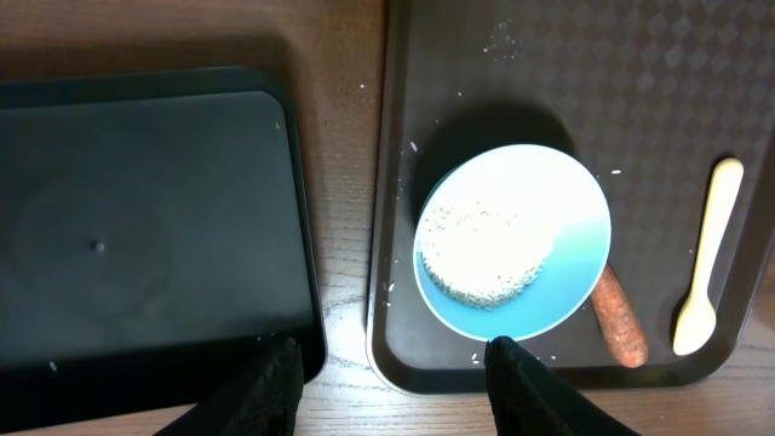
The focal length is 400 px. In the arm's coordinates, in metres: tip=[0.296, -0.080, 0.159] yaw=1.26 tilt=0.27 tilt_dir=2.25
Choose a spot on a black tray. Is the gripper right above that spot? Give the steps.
Black tray: pixel (144, 218)
Spot straight below the gripper: (350, 210)
Gap right in the image ≈ -0.127 m
Gap up in the image ≈ -0.002 m
Image right, in the arm's axes = (cos(yaw), sin(yaw)) = (cos(1.26), sin(1.26)) = (0.306, 0.952)
Image up, in the arm's axes = (-sin(yaw), cos(yaw)) = (-0.952, 0.306)
Move = gap right · image right + gap up · image up = -0.127 · (0.306, 0.952) + (-0.002) · (-0.952, 0.306) = (-0.037, -0.122) m
Goal = tip + move = (0.296, -0.080) + (-0.037, -0.122) = (0.259, -0.202) m
Length of the move = √((-0.037)² + (-0.122)²) = 0.127 m
Lined up (within 0.02 m)? 0.127 ≥ 0.02, so no
